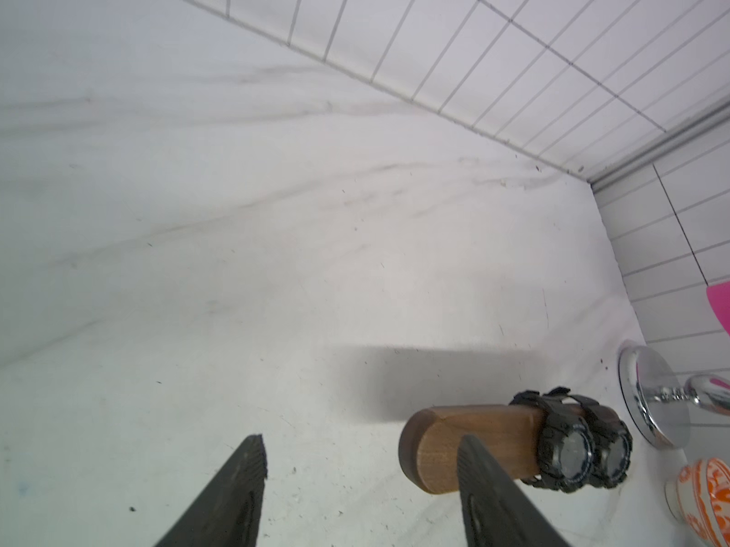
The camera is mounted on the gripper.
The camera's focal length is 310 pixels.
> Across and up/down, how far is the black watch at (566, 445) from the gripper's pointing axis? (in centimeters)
The in-plane displacement from the gripper axis to the black watch at (566, 445) amounts to 16.7 centimeters right and 13.4 centimeters down.
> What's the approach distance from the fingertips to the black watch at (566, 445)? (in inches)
The remaining forward travel before the fingers are even with the black watch at (566, 445) is 3.8 inches.
